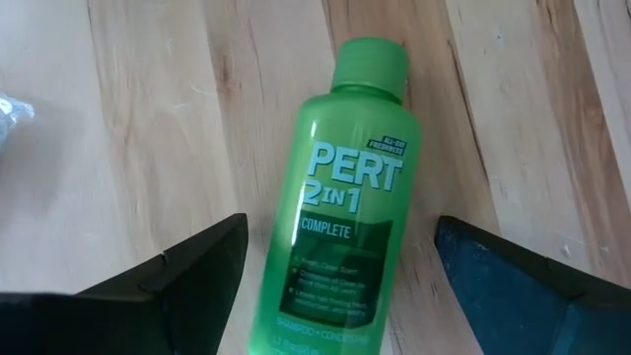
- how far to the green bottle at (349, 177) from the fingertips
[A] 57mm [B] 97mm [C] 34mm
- C
